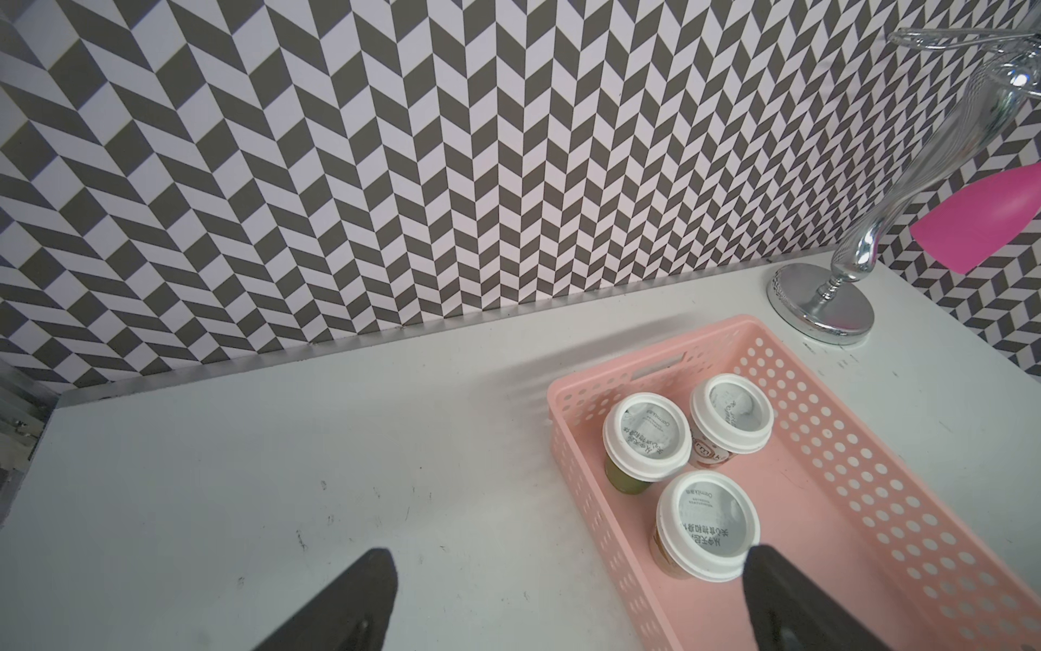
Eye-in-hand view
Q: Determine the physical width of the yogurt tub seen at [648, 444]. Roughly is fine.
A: ~8 cm
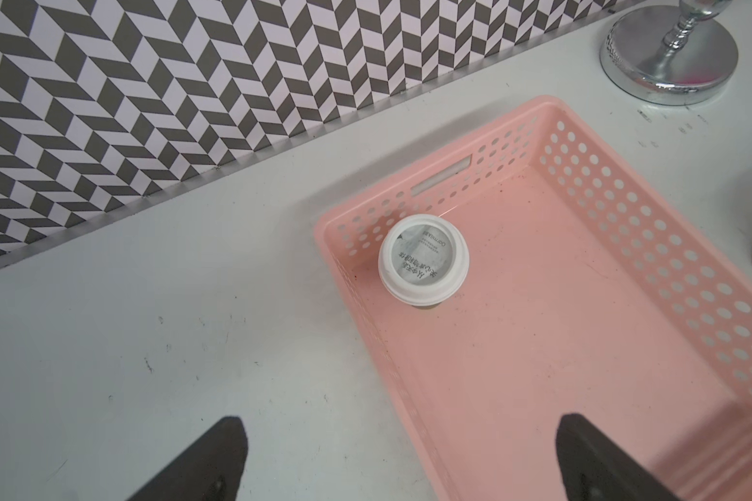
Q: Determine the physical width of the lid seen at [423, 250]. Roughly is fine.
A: ~7 cm
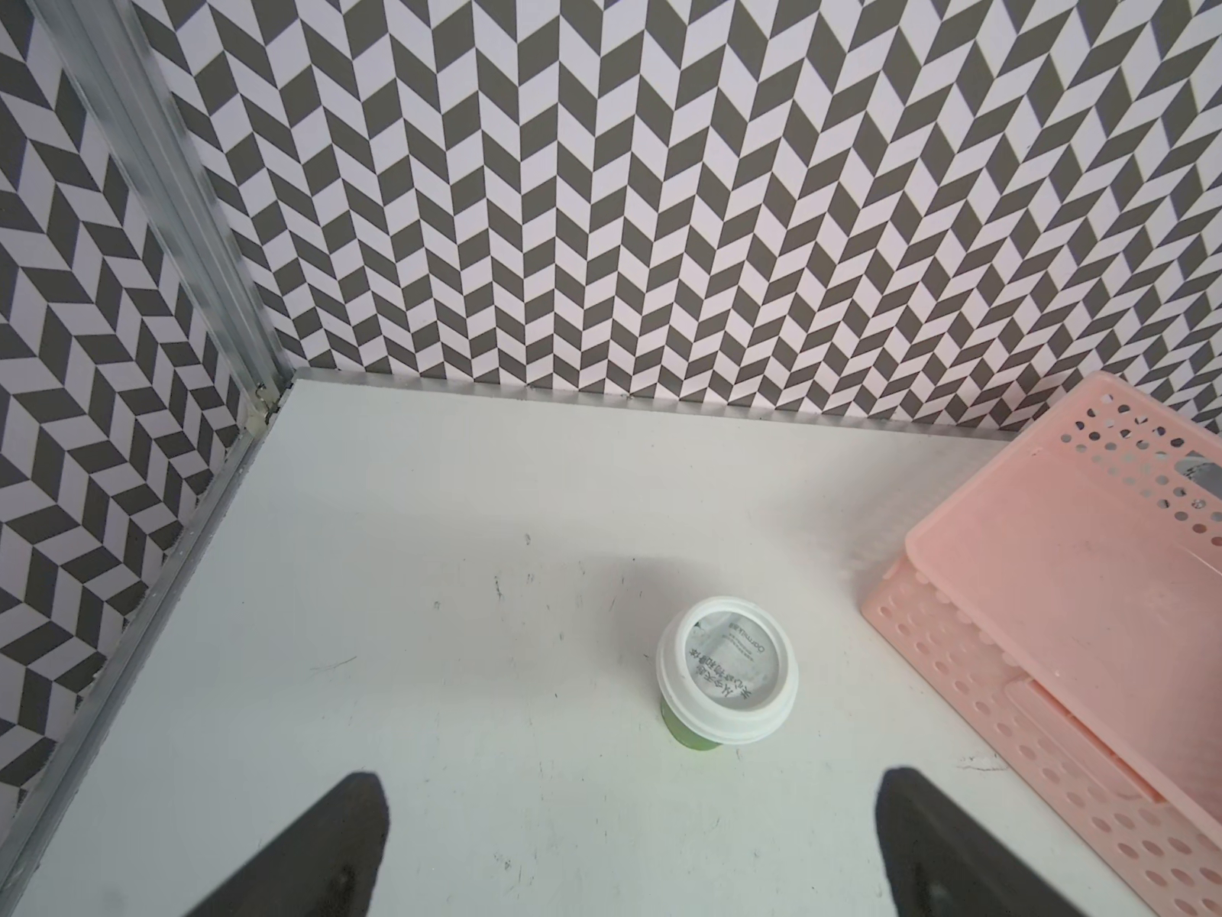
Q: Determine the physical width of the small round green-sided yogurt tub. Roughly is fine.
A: ~7 cm
